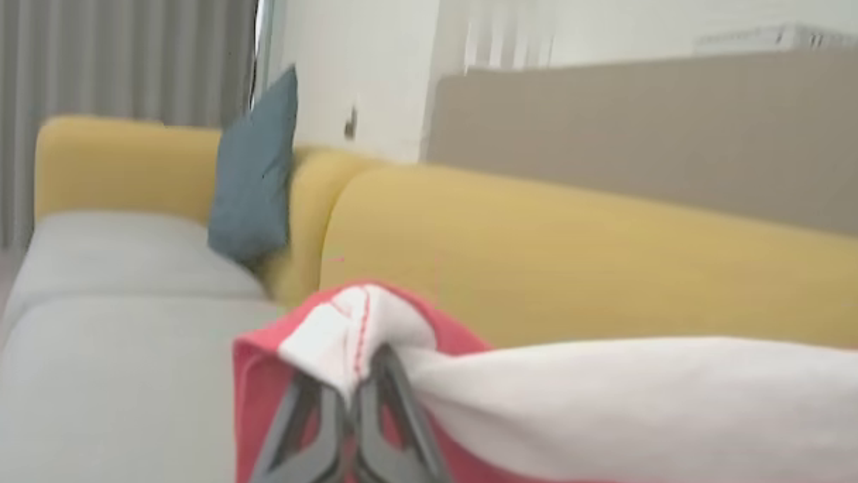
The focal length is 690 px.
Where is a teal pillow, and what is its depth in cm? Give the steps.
Location: (247, 225)
Edges: (246, 262), (257, 98)
Span in the image = √((257 - 246)² + (262 - 98)²) = 164 px
True span ≈ 42.1 cm
Distance = focal length · true span / span in the image = 690 · 42.1 / 164 = 177.1 cm
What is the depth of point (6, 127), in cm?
314.9
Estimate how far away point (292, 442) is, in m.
0.087
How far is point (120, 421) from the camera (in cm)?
78.9
